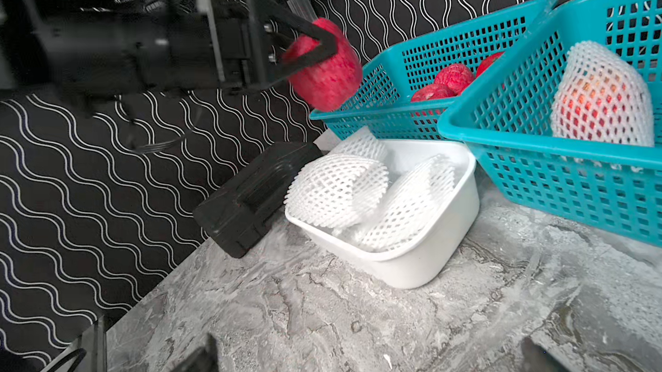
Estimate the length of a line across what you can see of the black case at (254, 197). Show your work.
Actual size ~ 22.5 cm
Edges: (212, 238), (312, 143)
Size in pixels = sqrt((312 - 212)**2 + (238 - 143)**2) = 138 px
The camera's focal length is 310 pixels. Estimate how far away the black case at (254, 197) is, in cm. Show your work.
Depth = focal length * actual size / size in pixels = 310 * 22.5 / 138 = 50.5 cm
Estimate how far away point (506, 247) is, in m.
0.293
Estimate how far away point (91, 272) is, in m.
0.572
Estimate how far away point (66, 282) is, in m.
0.551
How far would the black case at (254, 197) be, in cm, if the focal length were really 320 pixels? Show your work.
Depth = focal length * actual size / size in pixels = 320 * 22.5 / 138 = 52.2 cm
